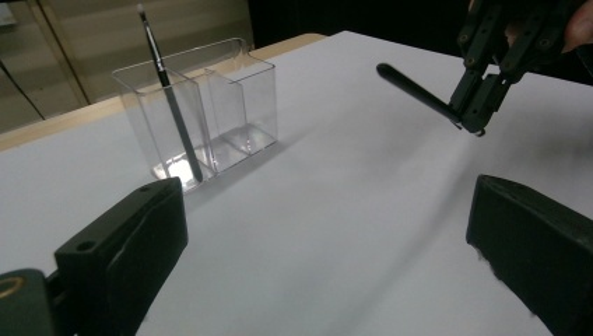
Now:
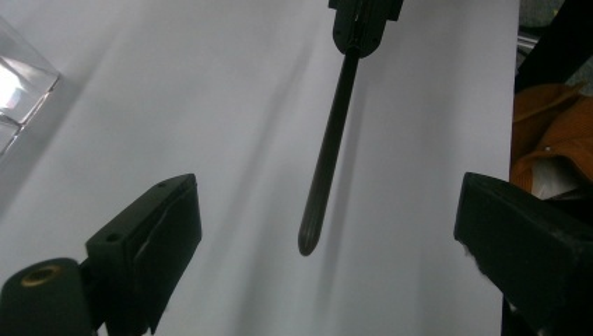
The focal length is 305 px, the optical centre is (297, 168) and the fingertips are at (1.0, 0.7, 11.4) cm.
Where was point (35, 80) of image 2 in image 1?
[266, 139]
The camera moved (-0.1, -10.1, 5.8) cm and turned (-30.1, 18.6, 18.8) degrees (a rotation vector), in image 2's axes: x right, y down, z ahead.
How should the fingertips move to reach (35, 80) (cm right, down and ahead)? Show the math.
Same point in image 1: (266, 139)
Lens distortion: small
Without the rotation = (266, 139) rotated by (30.1, -18.6, -18.8) degrees = (95, -25)
Parallax in y = -25 - 80 = -105 px
Pixels from centre = -25 - 168 = -193 px
Depth = (focal length · move down - pixels from centre · move ahead) / parallax = (305 · (-10.1) - (-193) · 5.8) / (-105) = (-3080.5 - (-1119.4)) / (-105) = -1961.1 / (-105) = 18.7 cm
Right of the camera = (x - centre x) · depth / focal length = (35 - 297) · 18.7 / 305 = -16.1 cm
Down from the camera = (y - centre y) · depth / focal length = (80 - 168) · 18.7 / 305 = -5.4 cm
From the fingertips = (right, down, depth) - fingertips = (-16.1, -5.4, 18.7) - (1.0, 0.7, 11.4) = (-17.1, -6.1, 7.3) cm
Between the fingers? no
